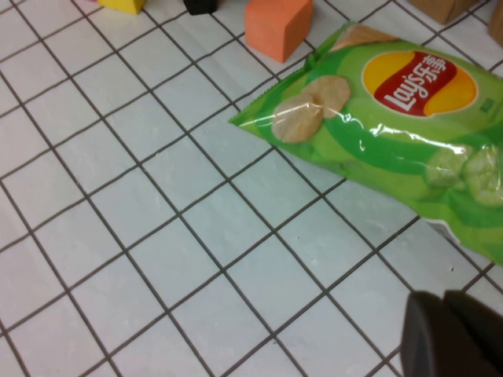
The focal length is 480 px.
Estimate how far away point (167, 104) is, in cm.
34.3
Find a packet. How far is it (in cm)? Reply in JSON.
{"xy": [387, 111], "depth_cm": 25.8}
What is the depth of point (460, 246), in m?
0.292
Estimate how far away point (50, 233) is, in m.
0.298
